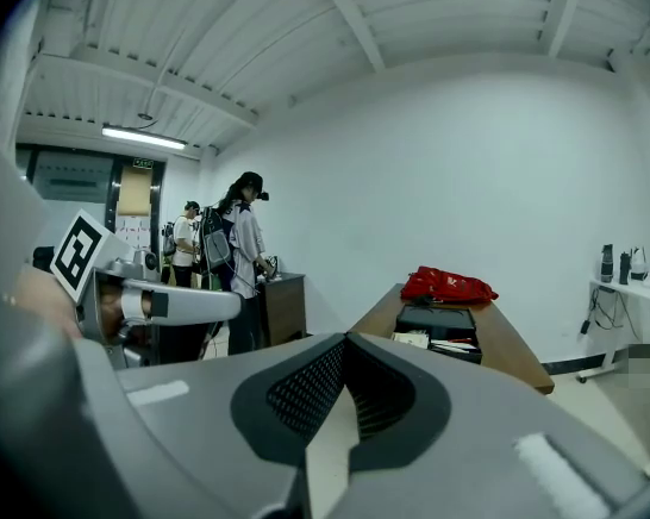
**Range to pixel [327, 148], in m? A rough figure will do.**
1.53

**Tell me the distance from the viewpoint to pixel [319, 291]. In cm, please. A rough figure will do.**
173

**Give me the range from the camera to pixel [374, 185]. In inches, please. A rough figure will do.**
52

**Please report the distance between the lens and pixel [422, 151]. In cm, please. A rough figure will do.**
108

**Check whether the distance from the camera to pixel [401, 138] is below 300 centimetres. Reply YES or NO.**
YES.

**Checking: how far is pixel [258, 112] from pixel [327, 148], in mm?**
1487

